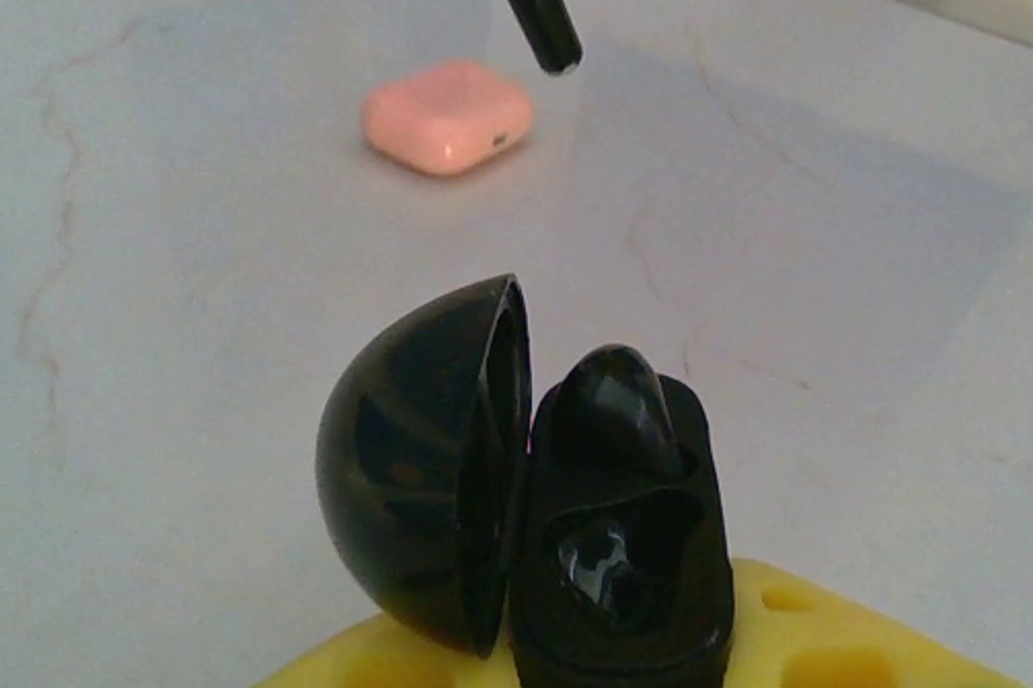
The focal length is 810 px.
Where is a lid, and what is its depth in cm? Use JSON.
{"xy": [428, 415], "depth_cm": 6.8}
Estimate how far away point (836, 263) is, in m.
0.286
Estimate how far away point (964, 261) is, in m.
0.306
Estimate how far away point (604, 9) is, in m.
0.438
